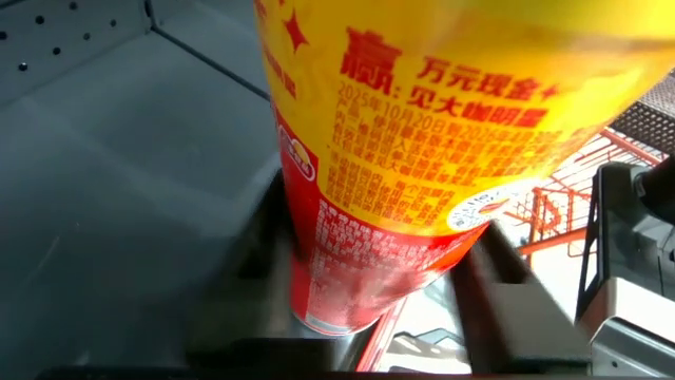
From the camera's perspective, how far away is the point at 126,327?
0.185 meters

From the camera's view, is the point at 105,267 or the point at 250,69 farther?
the point at 250,69

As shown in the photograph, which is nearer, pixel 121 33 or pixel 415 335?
pixel 121 33

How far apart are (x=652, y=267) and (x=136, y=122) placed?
1.871 feet

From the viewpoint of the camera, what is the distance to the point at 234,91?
297 mm

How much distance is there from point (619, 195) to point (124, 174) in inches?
23.36

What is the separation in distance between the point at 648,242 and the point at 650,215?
1.35 inches

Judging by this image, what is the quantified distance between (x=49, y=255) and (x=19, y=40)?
0.150m

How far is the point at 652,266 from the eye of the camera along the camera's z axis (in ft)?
1.371

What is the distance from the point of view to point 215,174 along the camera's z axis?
248mm

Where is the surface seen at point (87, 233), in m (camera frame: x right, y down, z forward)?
(-0.152, 0.024, 0.204)

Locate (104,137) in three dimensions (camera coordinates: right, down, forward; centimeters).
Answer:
(-16.7, -4.0, 24.1)

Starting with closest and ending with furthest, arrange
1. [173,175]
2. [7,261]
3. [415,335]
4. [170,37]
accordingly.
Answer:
[7,261] < [173,175] < [170,37] < [415,335]

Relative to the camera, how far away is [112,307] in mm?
188

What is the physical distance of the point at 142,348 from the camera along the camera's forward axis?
18.2 cm

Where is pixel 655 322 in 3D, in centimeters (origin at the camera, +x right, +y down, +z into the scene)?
(32.2, 13.2, 35.4)

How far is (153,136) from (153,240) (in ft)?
0.274

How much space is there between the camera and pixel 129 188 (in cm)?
22.5

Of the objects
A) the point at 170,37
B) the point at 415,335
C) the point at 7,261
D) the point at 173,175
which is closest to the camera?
the point at 7,261

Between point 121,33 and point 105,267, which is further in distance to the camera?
point 121,33

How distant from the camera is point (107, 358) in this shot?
17.5 cm

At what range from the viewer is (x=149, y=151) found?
244 millimetres

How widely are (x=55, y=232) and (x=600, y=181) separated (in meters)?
0.624
